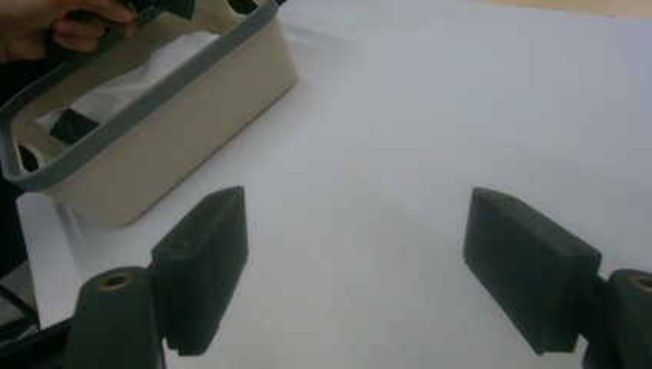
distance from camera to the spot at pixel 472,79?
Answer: Relative to the camera, the spot at pixel 472,79 sits at a depth of 28.6 cm.
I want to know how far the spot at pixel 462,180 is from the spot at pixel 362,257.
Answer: Taking depth into account, the spot at pixel 462,180 and the spot at pixel 362,257 are 8.7 cm apart.
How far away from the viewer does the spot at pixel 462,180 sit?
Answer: The camera's distance to the spot at pixel 462,180 comes out to 23.0 cm.
